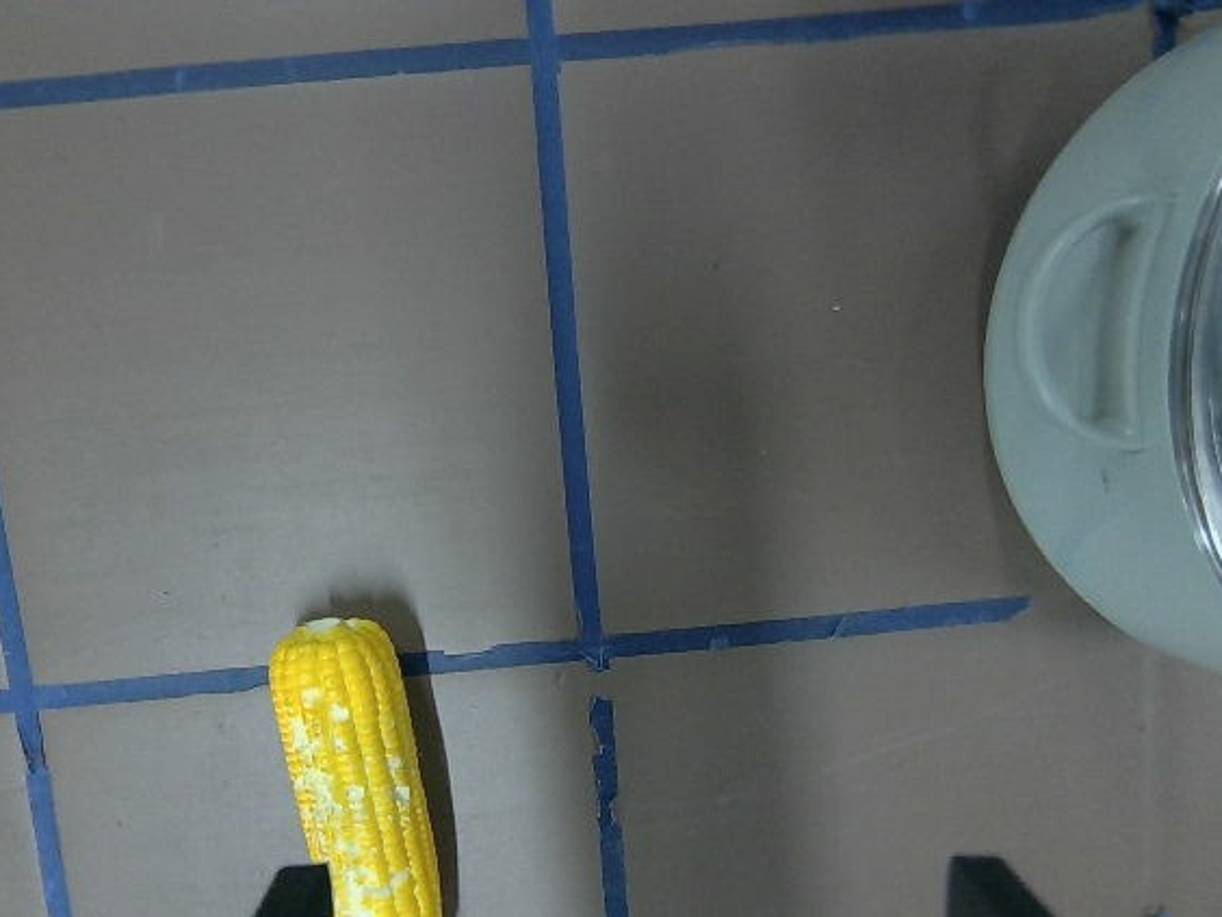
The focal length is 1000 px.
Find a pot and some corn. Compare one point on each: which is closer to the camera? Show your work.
Pot: at (1112, 434), depth ≈ 28.7 cm
Corn: at (358, 814), depth ≈ 37.9 cm
Compare the depths: 28.7 < 37.9
Closer: pot
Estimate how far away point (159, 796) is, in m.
0.425
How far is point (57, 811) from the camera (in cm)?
42.5
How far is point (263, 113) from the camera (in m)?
0.385
